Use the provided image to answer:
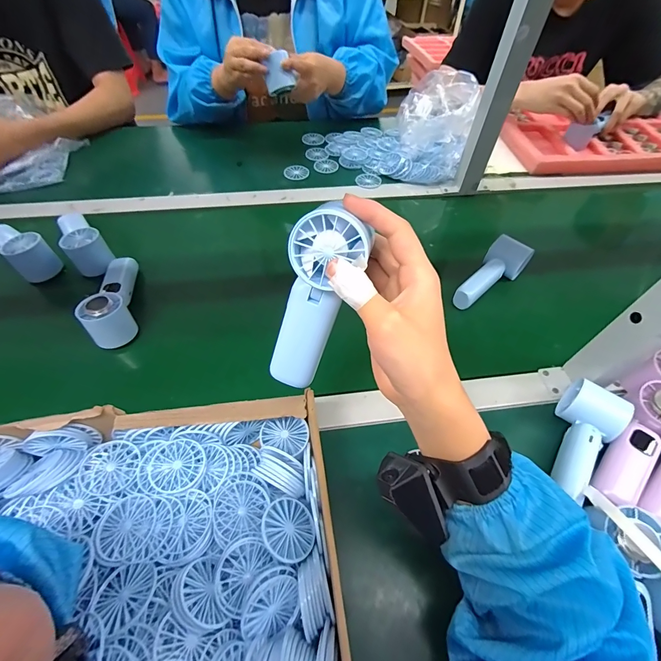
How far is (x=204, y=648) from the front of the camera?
0.823 feet

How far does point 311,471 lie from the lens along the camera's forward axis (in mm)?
333

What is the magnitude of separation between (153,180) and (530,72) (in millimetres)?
1025

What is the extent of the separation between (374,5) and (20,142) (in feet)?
2.532

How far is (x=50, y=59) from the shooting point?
78.1cm

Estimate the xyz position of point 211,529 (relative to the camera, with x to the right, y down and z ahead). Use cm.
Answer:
(-10.3, 17.1, 30.2)

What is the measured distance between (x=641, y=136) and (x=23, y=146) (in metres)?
1.315

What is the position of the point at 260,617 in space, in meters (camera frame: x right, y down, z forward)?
(-0.053, 0.218, 0.267)

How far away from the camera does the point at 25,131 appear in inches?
26.05

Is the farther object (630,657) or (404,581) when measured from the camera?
(404,581)

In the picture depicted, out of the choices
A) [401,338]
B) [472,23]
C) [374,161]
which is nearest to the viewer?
[401,338]

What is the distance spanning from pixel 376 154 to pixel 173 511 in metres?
0.729

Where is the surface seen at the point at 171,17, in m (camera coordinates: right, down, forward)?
(-0.334, -0.657, 0.736)

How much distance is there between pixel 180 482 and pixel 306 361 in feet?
0.547

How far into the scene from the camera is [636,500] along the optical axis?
1.152ft

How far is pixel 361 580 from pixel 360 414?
0.161m

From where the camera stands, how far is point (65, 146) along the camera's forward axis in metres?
0.701

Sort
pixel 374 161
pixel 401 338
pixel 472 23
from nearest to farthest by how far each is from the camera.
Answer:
pixel 401 338, pixel 374 161, pixel 472 23

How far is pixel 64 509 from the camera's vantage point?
0.305 m

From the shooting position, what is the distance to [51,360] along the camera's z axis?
40.45 inches

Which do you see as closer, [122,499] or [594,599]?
[594,599]

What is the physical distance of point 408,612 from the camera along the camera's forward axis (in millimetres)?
316

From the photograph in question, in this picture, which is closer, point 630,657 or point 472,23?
point 630,657
